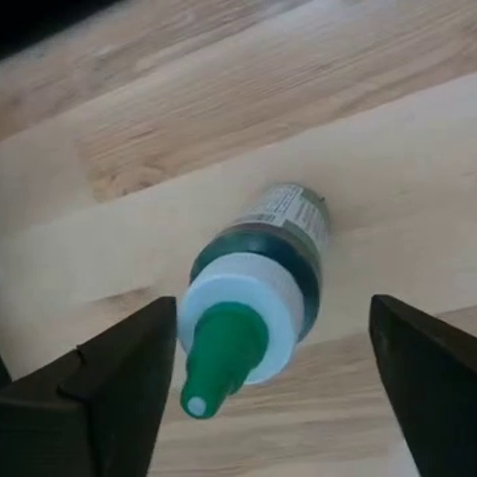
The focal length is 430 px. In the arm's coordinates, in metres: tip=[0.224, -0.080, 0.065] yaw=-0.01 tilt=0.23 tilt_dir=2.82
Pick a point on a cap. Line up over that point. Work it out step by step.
Cap: pixel (229, 333)
Where the gripper would land: (277, 317)
Offset right in the picture ≈ -0.008 m
Offset up in the picture ≈ 0.004 m
Picture right, in the arm's axes = (cos(yaw), sin(yaw)) = (cos(-0.01), sin(-0.01)) = (1.000, -0.010)
Picture up, in the arm's axes = (-sin(yaw), cos(yaw)) = (0.010, 1.000)
Move = offset right × picture right + offset up × picture up = -0.008 × (1.000, -0.010) + 0.004 × (0.010, 1.000) = (-0.008, 0.004) m
Target = tip + move = (0.224, -0.080) + (-0.008, 0.004) = (0.216, -0.076) m
Distance to move = √((-0.008)² + 0.004²) = 0.009 m
Lined up before the move (within 0.02 m)? 0.009 < 0.02, so yes
